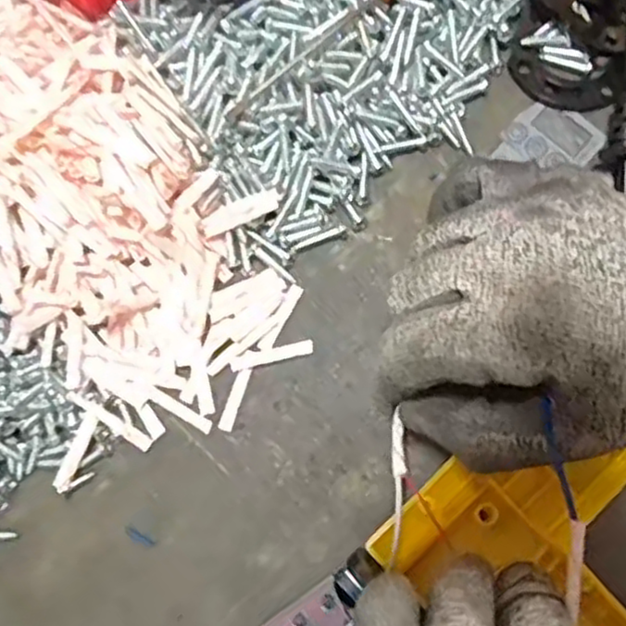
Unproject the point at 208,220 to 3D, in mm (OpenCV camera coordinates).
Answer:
(-38, -35, 276)

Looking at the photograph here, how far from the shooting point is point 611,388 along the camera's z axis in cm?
19.2

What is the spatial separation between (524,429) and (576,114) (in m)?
0.143

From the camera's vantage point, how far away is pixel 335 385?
26.9 cm

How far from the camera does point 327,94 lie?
276mm

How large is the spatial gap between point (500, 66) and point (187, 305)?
0.159 metres

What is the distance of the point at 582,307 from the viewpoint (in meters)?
0.186

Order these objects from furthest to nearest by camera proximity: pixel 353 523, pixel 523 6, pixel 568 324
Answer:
pixel 523 6, pixel 353 523, pixel 568 324

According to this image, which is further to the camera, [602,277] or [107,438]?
[107,438]

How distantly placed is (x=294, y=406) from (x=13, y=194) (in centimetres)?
12.7

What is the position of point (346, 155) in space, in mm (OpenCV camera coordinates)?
(14, -62, 281)

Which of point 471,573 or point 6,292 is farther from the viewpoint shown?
point 6,292

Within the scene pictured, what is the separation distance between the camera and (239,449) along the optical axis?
0.876ft

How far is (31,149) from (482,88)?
0.171 m

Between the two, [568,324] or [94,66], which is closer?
[568,324]

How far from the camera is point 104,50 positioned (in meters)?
0.278

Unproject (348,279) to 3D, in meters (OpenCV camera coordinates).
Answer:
(0.015, -0.013, 0.278)

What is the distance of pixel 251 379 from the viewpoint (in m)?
0.271

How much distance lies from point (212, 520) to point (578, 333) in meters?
0.151

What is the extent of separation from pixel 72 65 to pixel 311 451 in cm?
16.5

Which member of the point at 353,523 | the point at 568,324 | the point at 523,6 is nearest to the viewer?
the point at 568,324

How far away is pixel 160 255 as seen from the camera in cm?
27.2

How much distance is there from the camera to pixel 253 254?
0.279m
